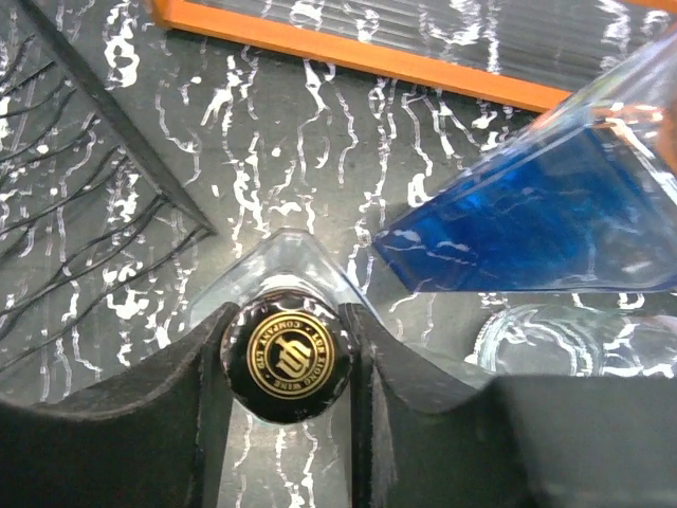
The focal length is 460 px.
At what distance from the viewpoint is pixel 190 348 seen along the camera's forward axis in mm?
98

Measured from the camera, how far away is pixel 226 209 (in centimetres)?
37.2

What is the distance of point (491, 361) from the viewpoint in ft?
1.26

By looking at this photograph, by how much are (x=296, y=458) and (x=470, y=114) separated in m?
0.32

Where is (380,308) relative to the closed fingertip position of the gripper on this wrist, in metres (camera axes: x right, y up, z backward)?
(0.050, -0.026, -0.233)

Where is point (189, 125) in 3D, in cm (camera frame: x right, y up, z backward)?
(-12.4, 10.6, -37.4)

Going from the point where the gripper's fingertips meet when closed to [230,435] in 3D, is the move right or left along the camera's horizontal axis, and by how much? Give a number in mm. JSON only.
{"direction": "left", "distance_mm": 71}

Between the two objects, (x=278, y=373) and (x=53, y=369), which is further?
(x=53, y=369)

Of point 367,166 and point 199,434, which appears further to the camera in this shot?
point 367,166

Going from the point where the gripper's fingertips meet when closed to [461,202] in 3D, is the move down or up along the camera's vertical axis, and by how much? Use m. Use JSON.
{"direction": "up", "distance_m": 0.041}

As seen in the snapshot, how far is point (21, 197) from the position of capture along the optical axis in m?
0.35

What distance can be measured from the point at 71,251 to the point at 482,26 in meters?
0.40

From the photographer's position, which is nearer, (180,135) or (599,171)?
(599,171)

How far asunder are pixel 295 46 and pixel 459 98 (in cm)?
14.8

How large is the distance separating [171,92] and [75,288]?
178 mm

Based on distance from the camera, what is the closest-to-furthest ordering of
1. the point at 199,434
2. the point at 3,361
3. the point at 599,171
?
the point at 199,434 → the point at 599,171 → the point at 3,361

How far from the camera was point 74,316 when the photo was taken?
0.35 meters

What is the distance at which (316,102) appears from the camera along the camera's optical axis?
389mm

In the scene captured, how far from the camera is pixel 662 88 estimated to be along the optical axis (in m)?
0.11

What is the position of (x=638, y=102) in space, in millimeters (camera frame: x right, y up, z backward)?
(73, 37, -115)

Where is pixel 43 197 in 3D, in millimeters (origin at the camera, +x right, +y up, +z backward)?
(-237, 46, -355)

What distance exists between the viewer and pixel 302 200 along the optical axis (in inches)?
14.99

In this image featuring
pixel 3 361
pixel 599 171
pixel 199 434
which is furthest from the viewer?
pixel 3 361

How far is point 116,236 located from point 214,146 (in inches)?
4.23

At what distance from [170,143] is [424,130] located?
0.21 m

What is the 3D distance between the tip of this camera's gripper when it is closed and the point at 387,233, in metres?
0.20

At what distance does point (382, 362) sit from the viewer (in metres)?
0.09
